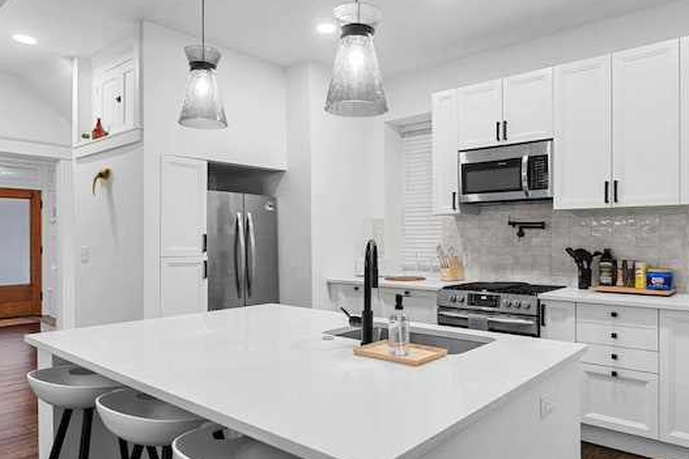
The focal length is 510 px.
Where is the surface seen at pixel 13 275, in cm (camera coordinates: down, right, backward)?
(73, -520, -839)

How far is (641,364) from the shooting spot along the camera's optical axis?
2785 mm

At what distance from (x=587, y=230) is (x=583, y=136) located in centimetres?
72

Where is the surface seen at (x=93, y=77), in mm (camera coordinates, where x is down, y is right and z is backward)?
(-1271, -2099, -4476)

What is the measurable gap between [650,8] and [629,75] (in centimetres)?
65

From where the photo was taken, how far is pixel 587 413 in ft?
9.77

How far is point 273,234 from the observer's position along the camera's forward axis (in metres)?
4.68

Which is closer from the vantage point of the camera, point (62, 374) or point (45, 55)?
point (62, 374)

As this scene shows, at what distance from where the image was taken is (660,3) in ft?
10.7

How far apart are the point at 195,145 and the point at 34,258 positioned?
236 inches

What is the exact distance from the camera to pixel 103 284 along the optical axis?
4194mm

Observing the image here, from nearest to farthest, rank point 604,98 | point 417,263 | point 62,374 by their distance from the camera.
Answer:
point 62,374 → point 604,98 → point 417,263

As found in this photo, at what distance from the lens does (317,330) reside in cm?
222

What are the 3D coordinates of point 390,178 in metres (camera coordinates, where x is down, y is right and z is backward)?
(-0.49, 0.45, -4.96)

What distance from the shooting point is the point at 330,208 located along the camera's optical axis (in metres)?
4.61

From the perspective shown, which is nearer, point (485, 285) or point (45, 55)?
point (485, 285)

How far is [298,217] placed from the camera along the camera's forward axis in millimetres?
4562

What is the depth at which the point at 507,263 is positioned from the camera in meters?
4.05

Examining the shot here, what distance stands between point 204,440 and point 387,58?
3632mm

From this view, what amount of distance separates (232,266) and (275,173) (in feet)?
3.29

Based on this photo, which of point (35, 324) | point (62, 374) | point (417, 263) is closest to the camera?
point (62, 374)

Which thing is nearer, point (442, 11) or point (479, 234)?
point (442, 11)

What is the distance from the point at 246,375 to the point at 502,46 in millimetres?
3531
